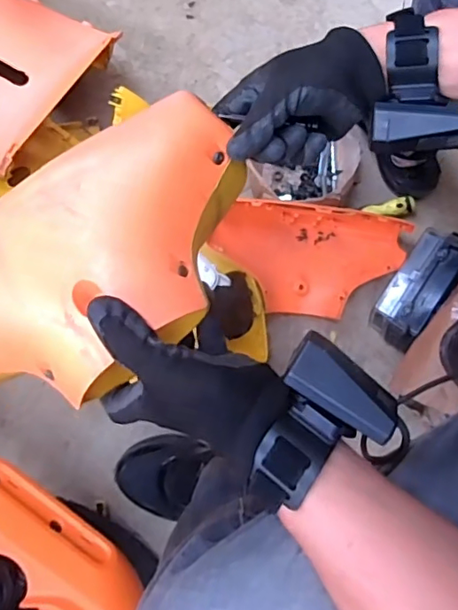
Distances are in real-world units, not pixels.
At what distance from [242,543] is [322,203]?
0.495 meters

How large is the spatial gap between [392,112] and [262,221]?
0.446 metres

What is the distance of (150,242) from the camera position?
0.369 metres

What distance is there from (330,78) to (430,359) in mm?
423

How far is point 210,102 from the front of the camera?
87.7 cm

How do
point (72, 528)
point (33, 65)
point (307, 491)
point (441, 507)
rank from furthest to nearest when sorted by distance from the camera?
point (33, 65)
point (72, 528)
point (441, 507)
point (307, 491)

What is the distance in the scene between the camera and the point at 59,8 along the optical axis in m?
0.924

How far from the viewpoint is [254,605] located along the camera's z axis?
32.4 cm

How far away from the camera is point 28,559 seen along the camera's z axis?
1.843 ft

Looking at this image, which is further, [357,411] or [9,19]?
[9,19]

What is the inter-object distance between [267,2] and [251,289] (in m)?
0.558

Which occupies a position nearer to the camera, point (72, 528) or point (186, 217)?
point (186, 217)

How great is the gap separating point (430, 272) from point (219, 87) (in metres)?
0.486

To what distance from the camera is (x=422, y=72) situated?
1.105 ft

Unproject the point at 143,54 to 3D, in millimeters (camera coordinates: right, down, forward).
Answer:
(-162, -473, 899)

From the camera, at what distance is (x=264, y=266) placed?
78.9cm

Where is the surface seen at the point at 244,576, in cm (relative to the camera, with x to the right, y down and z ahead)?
(1.0, 14.5, 33.4)

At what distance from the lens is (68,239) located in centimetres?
35.5

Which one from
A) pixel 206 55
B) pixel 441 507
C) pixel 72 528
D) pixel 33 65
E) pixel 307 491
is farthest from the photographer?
pixel 206 55

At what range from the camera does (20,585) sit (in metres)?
0.554

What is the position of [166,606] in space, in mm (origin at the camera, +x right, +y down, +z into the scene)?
(-35, 164, 346)

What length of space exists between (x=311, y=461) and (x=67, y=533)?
14.53 inches
